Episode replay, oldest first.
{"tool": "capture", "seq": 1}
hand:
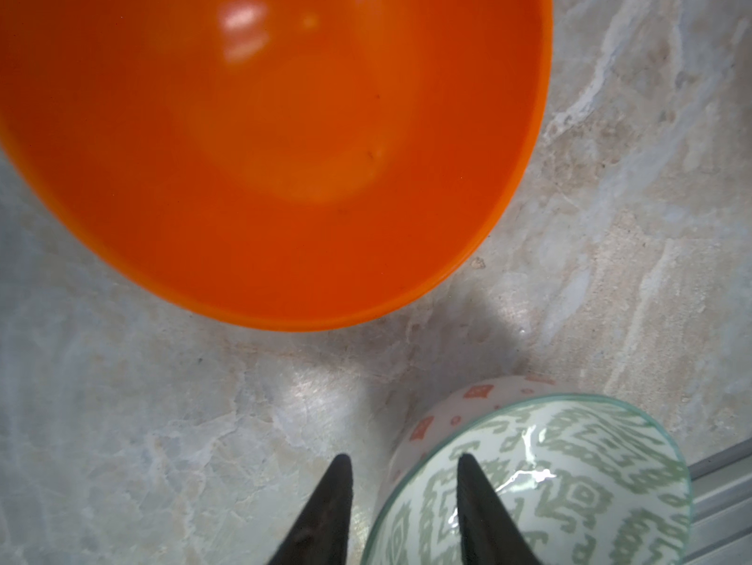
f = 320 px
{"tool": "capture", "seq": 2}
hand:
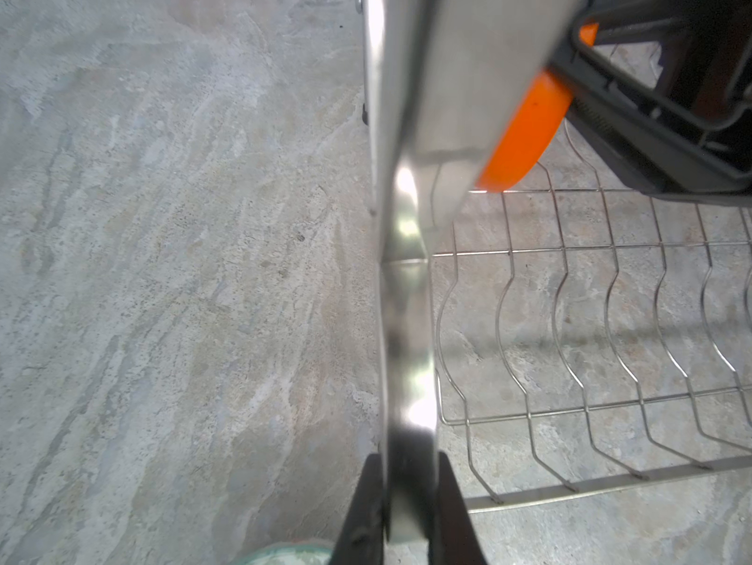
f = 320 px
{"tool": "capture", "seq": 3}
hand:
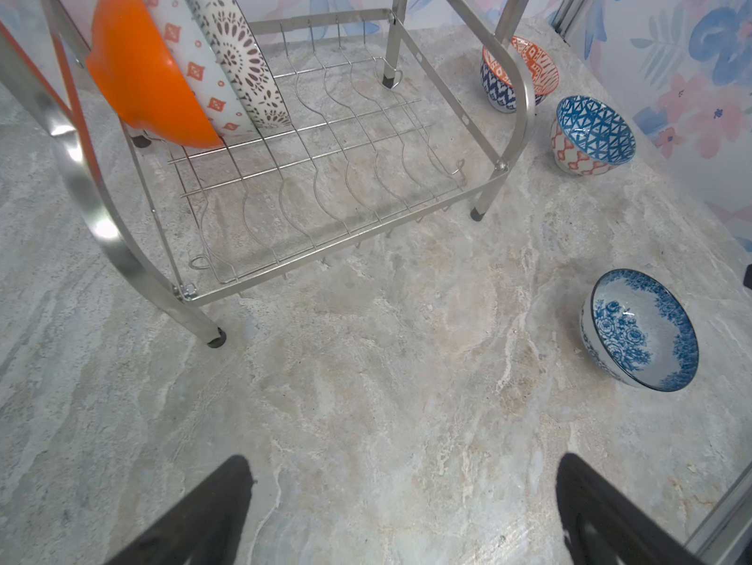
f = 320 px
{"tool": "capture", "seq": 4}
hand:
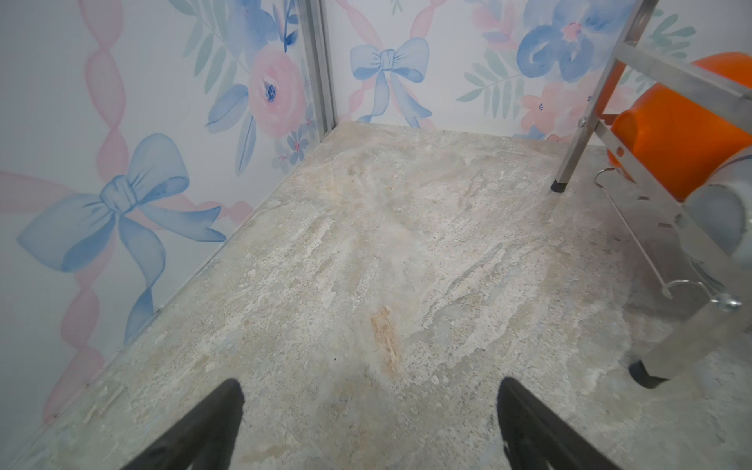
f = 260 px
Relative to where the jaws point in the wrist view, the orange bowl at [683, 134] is 0.06 meters up.
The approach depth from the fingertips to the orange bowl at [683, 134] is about 0.16 meters.
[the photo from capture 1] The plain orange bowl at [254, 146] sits 0.11 meters from the camera.
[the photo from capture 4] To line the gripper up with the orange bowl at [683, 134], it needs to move 0.26 meters to the right.
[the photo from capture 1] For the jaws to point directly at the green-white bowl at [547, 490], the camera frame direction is down.
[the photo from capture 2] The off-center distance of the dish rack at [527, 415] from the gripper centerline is 0.09 meters to the right.
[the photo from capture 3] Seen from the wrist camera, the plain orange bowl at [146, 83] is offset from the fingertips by 0.18 meters to the left.
